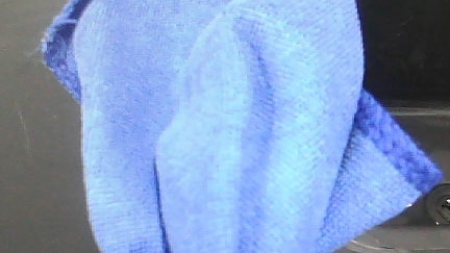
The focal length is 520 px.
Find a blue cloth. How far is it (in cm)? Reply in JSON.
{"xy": [242, 156], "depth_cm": 10.3}
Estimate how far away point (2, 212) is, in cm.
43.5
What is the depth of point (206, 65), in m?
0.114
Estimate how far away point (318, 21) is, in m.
0.117
